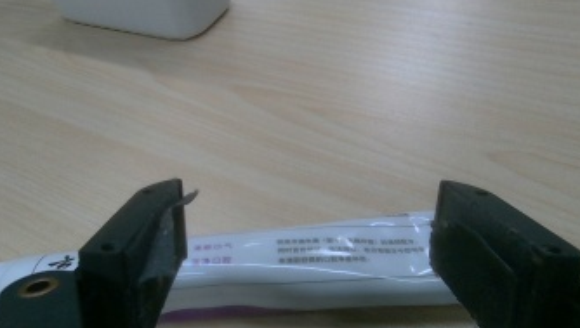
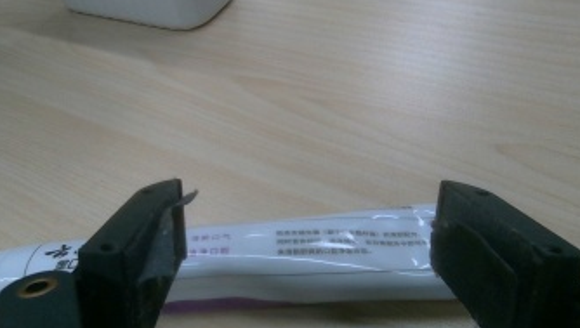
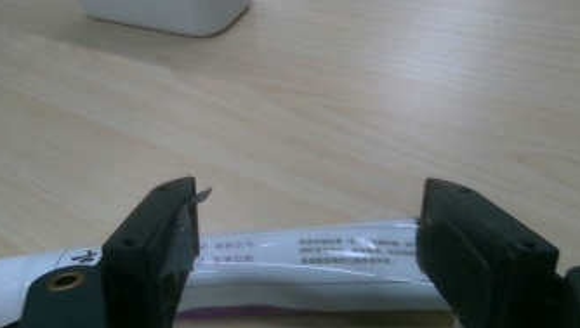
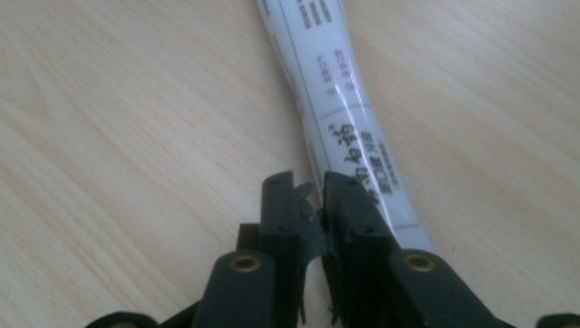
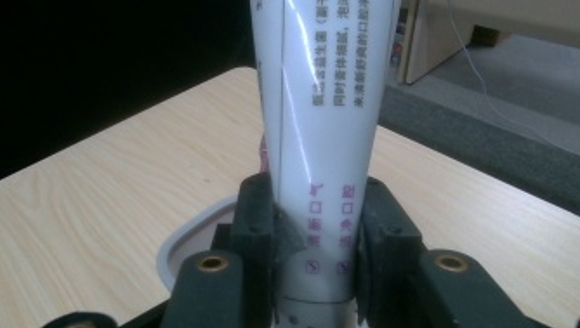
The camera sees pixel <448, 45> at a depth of 1.884 m.
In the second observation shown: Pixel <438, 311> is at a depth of 0.139 m.
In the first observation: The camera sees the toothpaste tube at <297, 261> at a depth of 0.134 m.
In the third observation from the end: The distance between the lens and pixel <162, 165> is 0.201 m.
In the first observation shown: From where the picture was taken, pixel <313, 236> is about 0.140 m away.
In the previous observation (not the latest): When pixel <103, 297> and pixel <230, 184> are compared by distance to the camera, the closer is pixel <103, 297>.
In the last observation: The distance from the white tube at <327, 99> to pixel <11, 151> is 0.614 m.
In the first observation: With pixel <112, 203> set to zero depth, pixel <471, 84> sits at 0.037 m.
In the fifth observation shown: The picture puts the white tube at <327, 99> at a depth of 0.078 m.
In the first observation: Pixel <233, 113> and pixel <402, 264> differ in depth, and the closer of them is pixel <402, 264>.
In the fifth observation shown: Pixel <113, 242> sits 0.352 m from the camera.
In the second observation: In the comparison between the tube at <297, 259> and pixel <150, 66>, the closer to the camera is the tube at <297, 259>.
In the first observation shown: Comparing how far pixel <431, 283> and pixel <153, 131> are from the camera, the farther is pixel <153, 131>.
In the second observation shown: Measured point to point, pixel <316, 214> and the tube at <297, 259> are 0.042 m apart.
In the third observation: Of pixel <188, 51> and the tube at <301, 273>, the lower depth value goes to the tube at <301, 273>.
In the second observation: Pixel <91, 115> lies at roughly 0.224 m from the camera.
